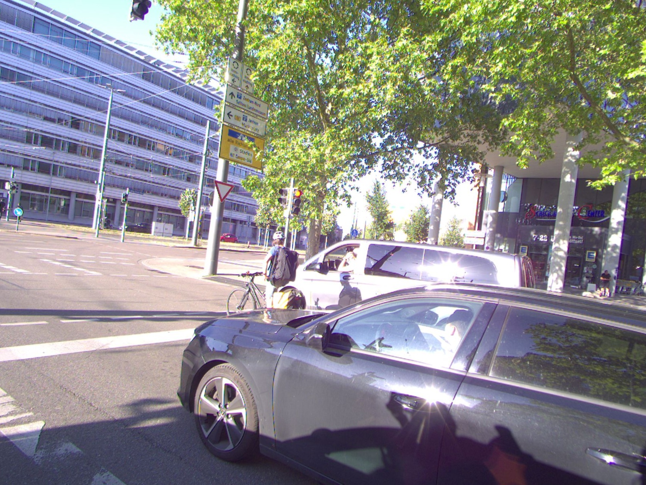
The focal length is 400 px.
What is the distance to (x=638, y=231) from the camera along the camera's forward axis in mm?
31959

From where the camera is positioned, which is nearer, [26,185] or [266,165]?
[266,165]

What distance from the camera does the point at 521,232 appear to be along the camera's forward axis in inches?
1359

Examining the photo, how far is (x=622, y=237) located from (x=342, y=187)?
2267cm

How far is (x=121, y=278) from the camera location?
11.6 meters

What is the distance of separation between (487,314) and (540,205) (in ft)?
131

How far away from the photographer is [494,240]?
34.4 meters

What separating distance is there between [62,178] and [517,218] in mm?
56405

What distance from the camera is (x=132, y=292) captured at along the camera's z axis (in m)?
9.58

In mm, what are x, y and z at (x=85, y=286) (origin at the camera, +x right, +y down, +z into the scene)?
(-5438, 985, 9399)

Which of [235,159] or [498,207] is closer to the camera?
[235,159]

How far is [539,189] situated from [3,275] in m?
41.5

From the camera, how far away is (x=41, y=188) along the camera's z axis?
54355 millimetres

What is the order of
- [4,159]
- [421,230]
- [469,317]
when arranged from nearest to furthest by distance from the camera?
[469,317]
[421,230]
[4,159]

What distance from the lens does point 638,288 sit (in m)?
29.0

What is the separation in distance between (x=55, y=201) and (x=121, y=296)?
6160 centimetres

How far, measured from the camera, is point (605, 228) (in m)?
29.1

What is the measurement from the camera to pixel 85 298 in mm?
7994

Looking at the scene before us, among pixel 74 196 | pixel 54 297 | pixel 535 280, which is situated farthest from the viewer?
pixel 74 196

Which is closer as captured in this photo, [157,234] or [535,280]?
[535,280]

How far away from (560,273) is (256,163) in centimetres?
1801

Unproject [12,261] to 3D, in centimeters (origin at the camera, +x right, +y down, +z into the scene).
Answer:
(-917, 55, 1223)

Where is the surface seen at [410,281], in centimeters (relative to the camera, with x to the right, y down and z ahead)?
(154, 65, 689)
